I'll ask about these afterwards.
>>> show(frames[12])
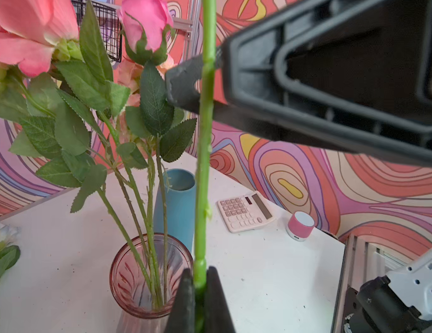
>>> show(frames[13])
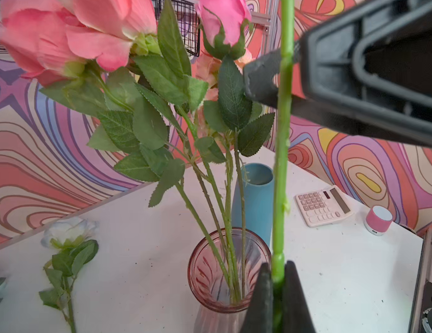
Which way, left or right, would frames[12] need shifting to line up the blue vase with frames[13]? right
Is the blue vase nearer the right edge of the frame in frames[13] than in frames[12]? yes
